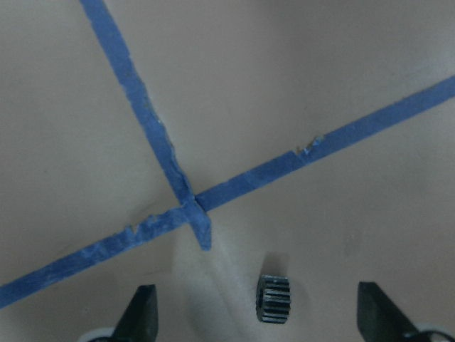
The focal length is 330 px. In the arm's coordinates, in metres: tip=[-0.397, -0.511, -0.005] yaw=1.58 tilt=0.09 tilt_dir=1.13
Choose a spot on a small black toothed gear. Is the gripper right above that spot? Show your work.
Small black toothed gear: pixel (274, 291)
Spot straight below the gripper: (253, 286)
Offset right in the image ≈ 0.009 m
Offset up in the image ≈ 0.001 m
Image right, in the arm's axes = (cos(yaw), sin(yaw)) = (cos(1.58), sin(1.58)) = (-0.009, 1.000)
Image up, in the arm's axes = (-sin(yaw), cos(yaw)) = (-1.000, -0.009)
Move = offset right × image right + offset up × image up = 0.009 × (-0.009, 1.000) + 0.001 × (-1.000, -0.009) = (-0.001, 0.009) m
Goal = tip + move = (-0.397, -0.511) + (-0.001, 0.009) = (-0.398, -0.502) m
Distance to move = √((-0.001)² + 0.009²) = 0.009 m
Lined up (within 0.02 m)? 0.009 < 0.02, so yes
